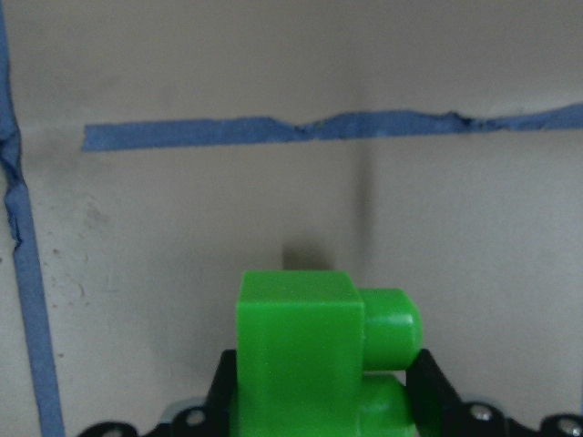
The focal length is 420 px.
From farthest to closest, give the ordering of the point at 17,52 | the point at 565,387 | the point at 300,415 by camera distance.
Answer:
the point at 565,387 → the point at 17,52 → the point at 300,415

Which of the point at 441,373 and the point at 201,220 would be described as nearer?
the point at 441,373

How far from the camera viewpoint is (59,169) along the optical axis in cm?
16.4

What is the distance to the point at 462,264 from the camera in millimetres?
178

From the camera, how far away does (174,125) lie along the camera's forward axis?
0.163 m

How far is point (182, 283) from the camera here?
17.4 cm

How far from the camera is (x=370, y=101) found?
165mm

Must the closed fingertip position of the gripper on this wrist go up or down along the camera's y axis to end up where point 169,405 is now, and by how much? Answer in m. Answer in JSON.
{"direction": "down", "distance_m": 0.023}

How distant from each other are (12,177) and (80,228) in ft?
0.104

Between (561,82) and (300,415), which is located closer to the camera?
(300,415)

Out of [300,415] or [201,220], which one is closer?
[300,415]

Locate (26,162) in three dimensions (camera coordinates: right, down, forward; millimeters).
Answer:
(-103, -22, 163)

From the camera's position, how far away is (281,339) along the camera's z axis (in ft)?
0.392

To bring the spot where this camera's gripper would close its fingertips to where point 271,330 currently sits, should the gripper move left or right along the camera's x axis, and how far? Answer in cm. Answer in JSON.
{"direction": "left", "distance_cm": 1.8}

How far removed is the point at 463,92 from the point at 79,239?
16.3cm

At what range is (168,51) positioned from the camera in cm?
15.9

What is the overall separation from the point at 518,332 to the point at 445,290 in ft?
0.128

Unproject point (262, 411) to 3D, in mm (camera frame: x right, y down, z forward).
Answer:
(-9, 55, 122)

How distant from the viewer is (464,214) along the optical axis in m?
0.175

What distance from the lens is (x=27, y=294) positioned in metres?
0.171

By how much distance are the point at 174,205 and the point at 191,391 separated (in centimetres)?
8.1

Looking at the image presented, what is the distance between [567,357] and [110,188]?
0.682ft

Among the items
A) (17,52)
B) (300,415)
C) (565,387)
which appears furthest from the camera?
(565,387)

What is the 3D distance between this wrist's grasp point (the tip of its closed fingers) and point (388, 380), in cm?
3.3

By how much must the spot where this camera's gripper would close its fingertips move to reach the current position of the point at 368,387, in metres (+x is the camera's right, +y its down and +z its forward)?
(0.011, -0.006, -0.031)

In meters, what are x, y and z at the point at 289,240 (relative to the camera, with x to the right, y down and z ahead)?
(-0.002, 0.009, 0.173)

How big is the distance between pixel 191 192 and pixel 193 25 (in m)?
0.063
